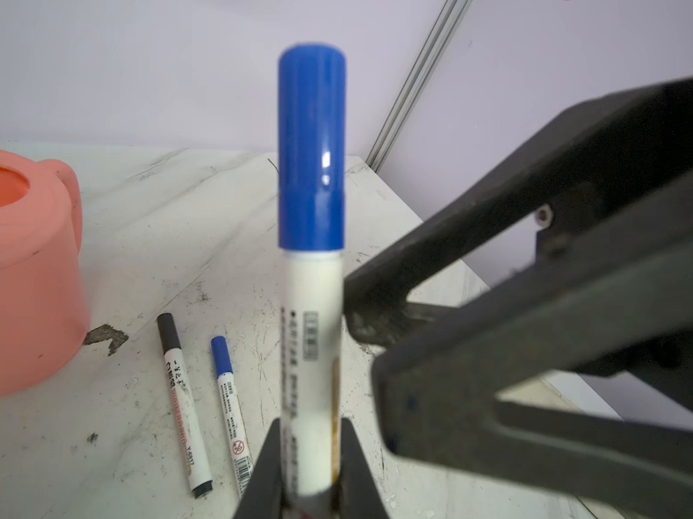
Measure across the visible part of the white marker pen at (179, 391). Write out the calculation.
True span ≈ 13.6 cm
Opposite edges: (161, 314), (203, 494)
Span in pixels = √((203 - 161)² + (494 - 314)²) = 185 px
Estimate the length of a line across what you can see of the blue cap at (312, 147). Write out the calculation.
True span ≈ 1.3 cm
Opposite edges: (278, 147), (344, 147)
Span in pixels = 344 - 278 = 66 px
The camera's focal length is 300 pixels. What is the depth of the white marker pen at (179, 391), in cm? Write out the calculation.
Depth = focal length · true span / span in pixels = 300 · 13.6 / 185 = 22.1 cm
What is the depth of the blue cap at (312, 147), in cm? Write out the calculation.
Depth = focal length · true span / span in pixels = 300 · 1.3 / 66 = 5.9 cm
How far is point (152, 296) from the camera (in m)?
0.29
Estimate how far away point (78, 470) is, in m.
0.19
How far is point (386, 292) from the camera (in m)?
0.07
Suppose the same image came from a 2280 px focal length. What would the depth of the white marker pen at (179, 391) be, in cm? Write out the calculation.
Depth = focal length · true span / span in pixels = 2280 · 13.6 / 185 = 167.6 cm
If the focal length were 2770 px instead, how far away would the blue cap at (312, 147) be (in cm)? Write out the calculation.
Depth = focal length · true span / span in pixels = 2770 · 1.3 / 66 = 54.6 cm
